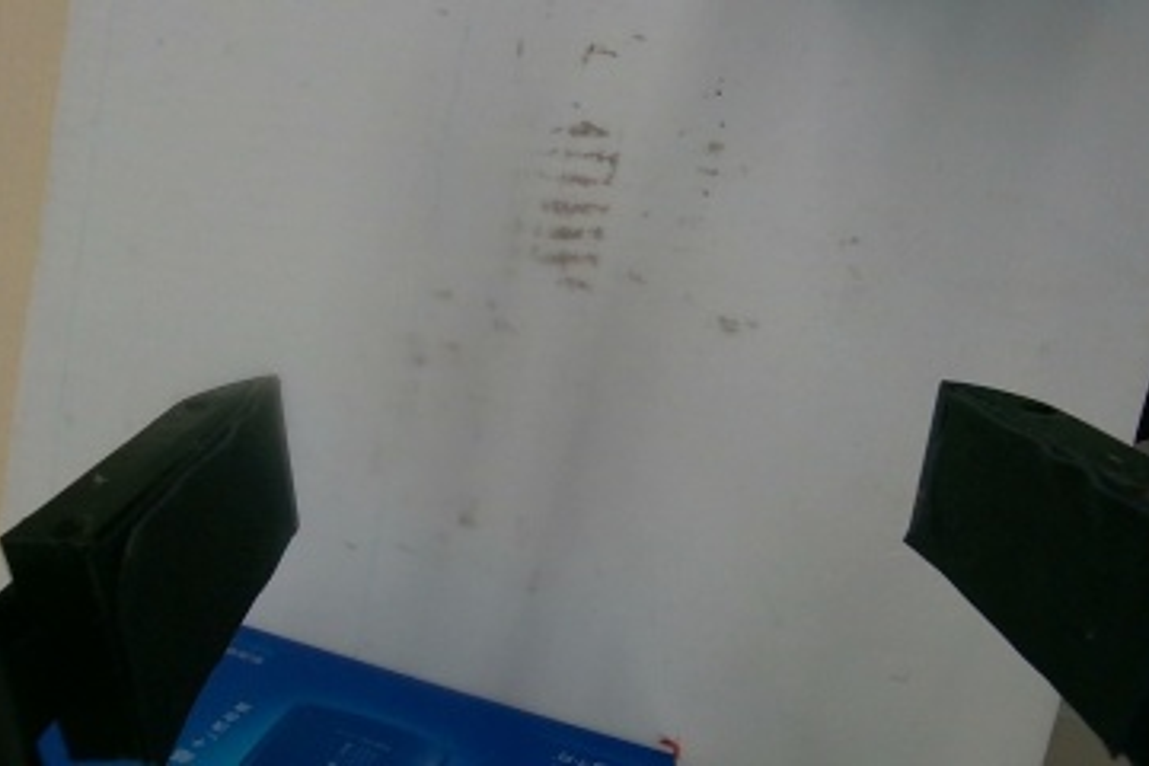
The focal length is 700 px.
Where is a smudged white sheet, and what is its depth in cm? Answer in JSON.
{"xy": [623, 320], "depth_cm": 29.9}
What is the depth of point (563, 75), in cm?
29.9
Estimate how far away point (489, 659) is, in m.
0.314
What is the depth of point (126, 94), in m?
0.334
